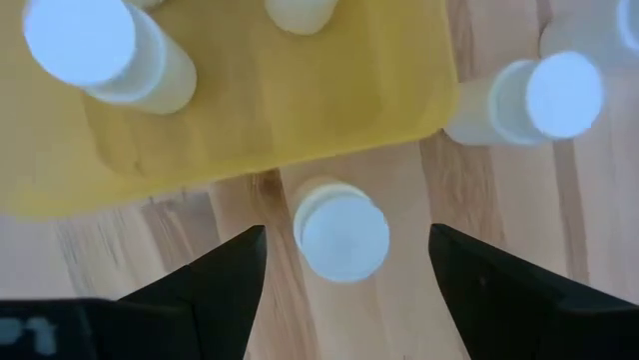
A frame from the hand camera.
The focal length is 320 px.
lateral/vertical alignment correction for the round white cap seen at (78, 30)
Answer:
left by 9.3 centimetres; up by 6.7 centimetres
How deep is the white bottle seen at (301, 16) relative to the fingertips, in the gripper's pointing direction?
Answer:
8.0 centimetres
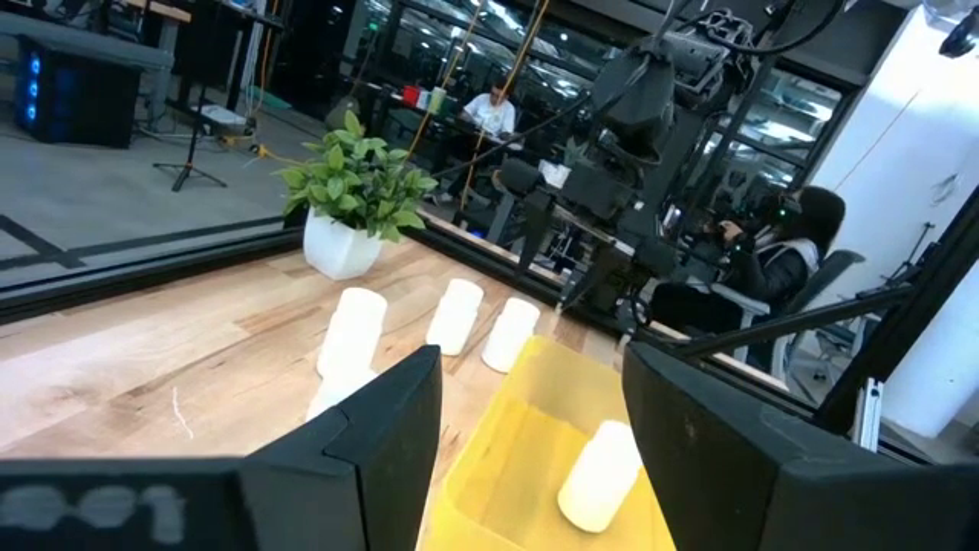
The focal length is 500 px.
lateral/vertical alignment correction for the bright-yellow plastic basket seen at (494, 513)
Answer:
left by 0.9 centimetres; down by 20.4 centimetres
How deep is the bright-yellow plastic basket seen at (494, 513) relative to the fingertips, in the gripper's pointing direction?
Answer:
16.0 centimetres
